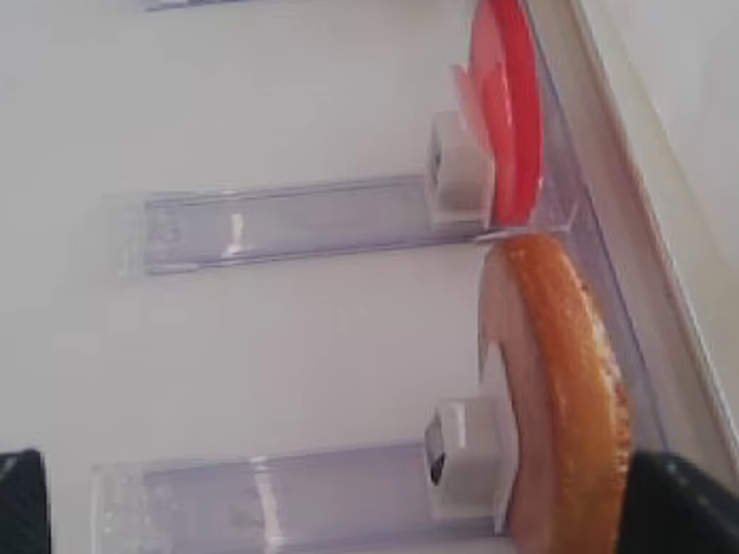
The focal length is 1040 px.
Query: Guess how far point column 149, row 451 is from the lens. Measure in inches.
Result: Approximately 13.5 in
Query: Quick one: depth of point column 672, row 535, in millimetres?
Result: Approximately 103 mm
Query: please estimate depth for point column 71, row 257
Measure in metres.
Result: Approximately 0.388 m
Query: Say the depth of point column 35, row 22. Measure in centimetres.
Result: Approximately 46.4 cm
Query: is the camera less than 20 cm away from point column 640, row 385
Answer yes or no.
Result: No
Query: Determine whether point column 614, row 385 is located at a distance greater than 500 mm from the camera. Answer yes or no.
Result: No
